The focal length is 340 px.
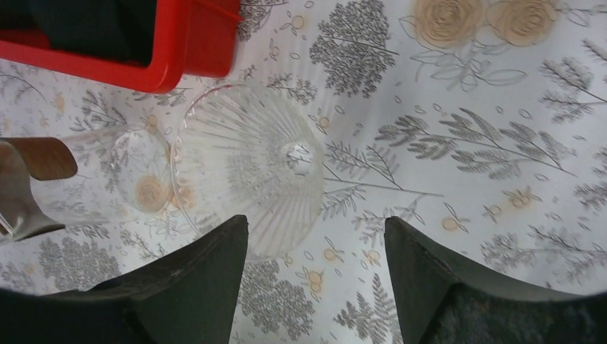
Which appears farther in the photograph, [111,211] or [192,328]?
[111,211]

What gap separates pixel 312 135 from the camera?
0.805 feet

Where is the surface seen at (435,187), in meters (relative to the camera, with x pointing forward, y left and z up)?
(0.212, -0.084, -0.010)

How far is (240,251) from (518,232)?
162 mm

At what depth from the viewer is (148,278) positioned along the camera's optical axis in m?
0.080

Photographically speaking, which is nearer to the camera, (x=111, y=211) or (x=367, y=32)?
(x=367, y=32)

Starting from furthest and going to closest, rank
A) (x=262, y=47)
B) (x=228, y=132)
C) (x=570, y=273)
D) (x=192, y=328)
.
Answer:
(x=228, y=132)
(x=262, y=47)
(x=570, y=273)
(x=192, y=328)

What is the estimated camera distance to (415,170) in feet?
0.709

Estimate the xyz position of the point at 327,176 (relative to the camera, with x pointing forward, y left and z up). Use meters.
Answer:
(0.244, -0.018, -0.003)

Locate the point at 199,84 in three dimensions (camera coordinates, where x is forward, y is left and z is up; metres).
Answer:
(0.286, 0.086, 0.072)

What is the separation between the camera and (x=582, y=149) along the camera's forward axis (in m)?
0.175

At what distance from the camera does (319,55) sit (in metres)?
0.236

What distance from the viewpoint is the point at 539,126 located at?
0.183 m

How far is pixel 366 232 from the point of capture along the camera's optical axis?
236mm

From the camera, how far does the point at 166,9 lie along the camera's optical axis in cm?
18.8

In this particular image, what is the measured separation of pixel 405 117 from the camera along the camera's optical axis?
21.5 cm

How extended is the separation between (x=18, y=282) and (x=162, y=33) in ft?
1.548

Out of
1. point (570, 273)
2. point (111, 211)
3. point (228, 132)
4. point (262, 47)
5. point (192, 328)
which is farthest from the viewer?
point (111, 211)

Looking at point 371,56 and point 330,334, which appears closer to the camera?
point 371,56

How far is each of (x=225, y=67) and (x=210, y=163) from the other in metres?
0.080

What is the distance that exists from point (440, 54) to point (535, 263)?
0.136 meters

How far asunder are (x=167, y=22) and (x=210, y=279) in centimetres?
15.2

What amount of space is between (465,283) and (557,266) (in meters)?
0.161
